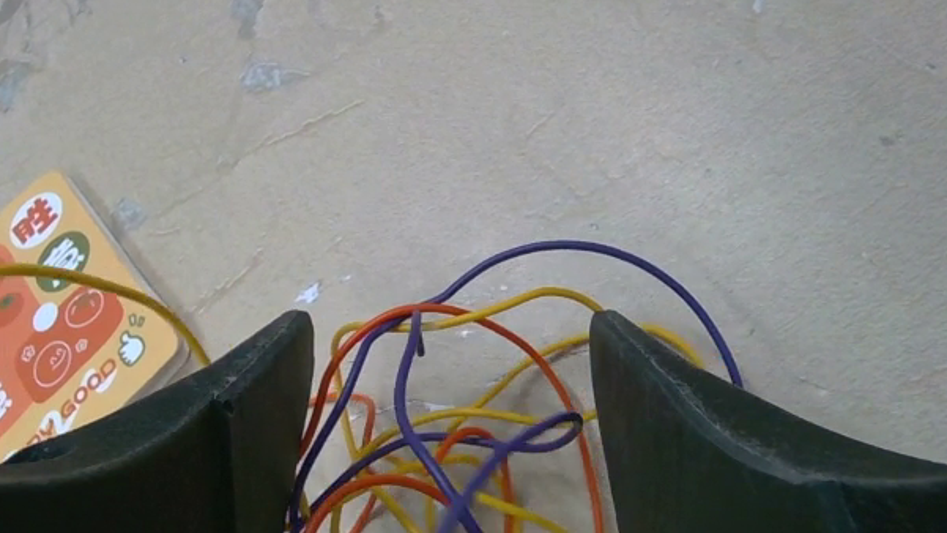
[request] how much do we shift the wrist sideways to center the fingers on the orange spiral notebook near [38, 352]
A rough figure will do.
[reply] left 13 centimetres
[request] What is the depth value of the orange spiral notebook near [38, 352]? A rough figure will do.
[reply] roughly 21 centimetres
